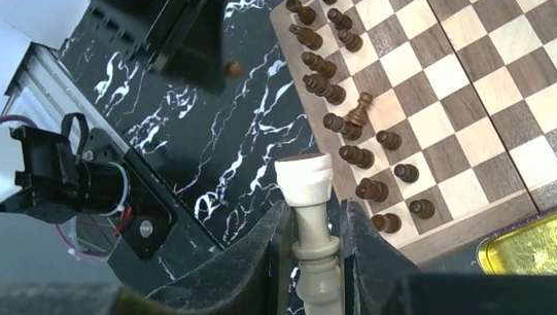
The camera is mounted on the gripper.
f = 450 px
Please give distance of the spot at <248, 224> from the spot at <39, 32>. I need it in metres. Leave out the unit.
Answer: 0.502
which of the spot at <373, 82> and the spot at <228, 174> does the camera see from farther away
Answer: spot at <228, 174>
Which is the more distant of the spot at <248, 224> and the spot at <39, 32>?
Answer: spot at <39, 32>
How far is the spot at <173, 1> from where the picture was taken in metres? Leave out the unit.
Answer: 0.263
